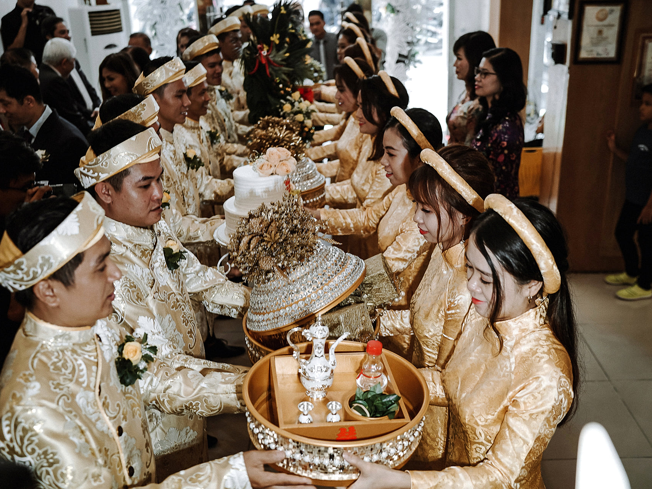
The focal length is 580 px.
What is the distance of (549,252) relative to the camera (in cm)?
167

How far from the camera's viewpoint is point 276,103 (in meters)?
5.45

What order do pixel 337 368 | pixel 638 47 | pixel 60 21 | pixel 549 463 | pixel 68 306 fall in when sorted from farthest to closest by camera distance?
pixel 60 21 > pixel 638 47 > pixel 549 463 > pixel 337 368 > pixel 68 306

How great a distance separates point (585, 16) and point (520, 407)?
4.14 metres

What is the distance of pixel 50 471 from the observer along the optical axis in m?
1.49

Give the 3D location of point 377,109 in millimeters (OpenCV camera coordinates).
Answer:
(339, -890, 3829)

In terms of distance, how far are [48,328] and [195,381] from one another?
68 centimetres

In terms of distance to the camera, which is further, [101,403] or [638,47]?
[638,47]

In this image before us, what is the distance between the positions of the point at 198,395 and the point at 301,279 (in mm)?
561

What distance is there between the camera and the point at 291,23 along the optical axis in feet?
18.6

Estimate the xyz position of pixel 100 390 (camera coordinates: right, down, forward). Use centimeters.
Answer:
(-64, 42, 166)

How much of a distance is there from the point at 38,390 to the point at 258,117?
441 cm

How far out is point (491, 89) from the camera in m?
4.43

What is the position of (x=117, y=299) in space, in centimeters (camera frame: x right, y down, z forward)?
(-75, 20, 210)

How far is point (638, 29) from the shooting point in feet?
15.5

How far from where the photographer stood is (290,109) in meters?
5.39

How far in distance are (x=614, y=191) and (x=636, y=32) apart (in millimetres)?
1331

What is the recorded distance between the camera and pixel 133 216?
7.45ft

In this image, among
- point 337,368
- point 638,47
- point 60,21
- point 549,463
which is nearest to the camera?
point 337,368

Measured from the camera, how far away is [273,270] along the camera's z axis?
2116 millimetres

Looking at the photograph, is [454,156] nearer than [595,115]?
Yes

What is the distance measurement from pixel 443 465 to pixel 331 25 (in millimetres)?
8971

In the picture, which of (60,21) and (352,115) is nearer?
(352,115)
